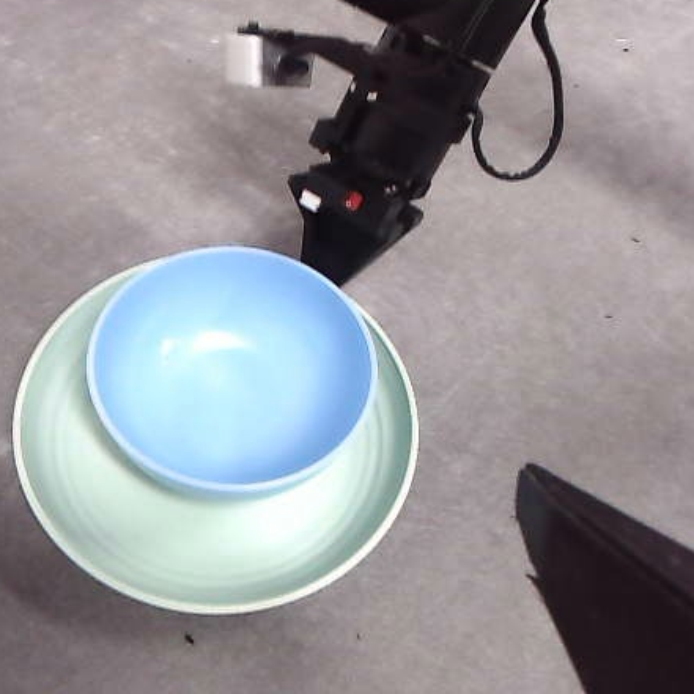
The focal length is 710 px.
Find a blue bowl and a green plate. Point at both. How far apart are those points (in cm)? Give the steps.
Blue bowl: pixel (230, 365), depth ≈ 38.1 cm
Green plate: pixel (214, 561), depth ≈ 30.7 cm
Offset in the image plane ≈ 7.9 cm
Depth offset = 38.1 − 30.7 = 7.4 cm
Total distance = √(offset in the image plane² + depth offset²) = √(7.9² + 7.4²) = 10.8 cm
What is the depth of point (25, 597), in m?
0.324
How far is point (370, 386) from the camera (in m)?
0.332
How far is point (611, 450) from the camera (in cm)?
38.8
